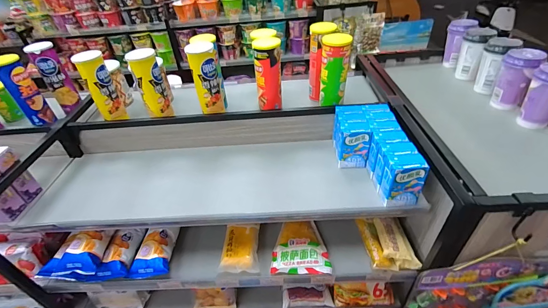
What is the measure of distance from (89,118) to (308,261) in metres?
0.81

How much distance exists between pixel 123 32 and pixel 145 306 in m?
1.64

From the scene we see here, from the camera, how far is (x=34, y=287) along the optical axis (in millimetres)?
685

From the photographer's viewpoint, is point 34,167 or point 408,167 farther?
point 34,167

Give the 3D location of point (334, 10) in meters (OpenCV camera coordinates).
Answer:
(0.346, -0.827, 1.648)

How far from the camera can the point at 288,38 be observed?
73.26 inches

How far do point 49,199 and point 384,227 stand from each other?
812mm

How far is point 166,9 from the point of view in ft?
5.81

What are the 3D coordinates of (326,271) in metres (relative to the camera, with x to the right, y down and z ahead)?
(0.123, 0.276, 0.662)

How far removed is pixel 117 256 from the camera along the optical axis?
0.66 meters

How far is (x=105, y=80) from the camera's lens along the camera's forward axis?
0.73 meters

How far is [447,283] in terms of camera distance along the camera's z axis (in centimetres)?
56.5

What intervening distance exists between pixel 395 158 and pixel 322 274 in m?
0.32

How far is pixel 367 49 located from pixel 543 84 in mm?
1194

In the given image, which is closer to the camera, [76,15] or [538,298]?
[538,298]

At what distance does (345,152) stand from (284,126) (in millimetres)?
193

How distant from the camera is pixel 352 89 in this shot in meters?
0.94

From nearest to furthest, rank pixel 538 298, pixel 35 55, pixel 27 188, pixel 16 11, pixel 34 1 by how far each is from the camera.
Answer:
pixel 538 298
pixel 27 188
pixel 35 55
pixel 34 1
pixel 16 11

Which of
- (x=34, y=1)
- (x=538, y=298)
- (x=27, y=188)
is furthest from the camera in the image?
(x=34, y=1)

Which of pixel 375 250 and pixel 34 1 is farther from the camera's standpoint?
pixel 34 1

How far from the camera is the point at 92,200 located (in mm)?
673

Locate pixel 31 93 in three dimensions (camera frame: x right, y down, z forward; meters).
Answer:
(-0.681, -0.170, 0.773)

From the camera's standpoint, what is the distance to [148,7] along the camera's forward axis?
168.2cm
